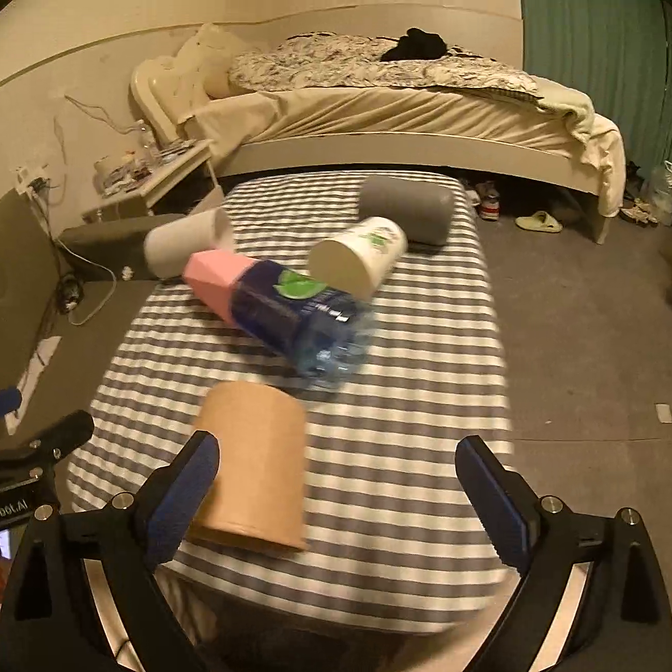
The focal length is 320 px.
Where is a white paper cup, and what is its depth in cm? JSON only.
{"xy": [357, 256], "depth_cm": 24.3}
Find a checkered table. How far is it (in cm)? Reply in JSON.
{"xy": [416, 466], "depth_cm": 20.2}
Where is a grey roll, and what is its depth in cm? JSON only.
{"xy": [406, 207], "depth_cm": 30.1}
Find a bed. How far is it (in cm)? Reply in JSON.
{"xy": [391, 114], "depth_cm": 94.3}
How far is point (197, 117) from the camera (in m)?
1.028
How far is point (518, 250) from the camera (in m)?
1.079
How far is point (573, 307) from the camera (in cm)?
88.3
